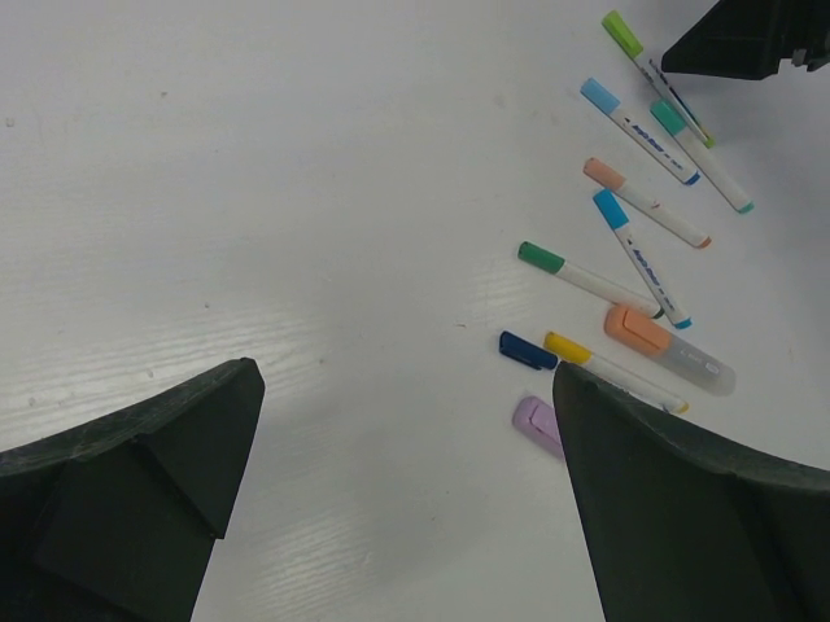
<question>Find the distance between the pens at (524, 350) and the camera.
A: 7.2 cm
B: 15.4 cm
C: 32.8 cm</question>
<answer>C</answer>
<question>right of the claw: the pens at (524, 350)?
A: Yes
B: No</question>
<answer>A</answer>
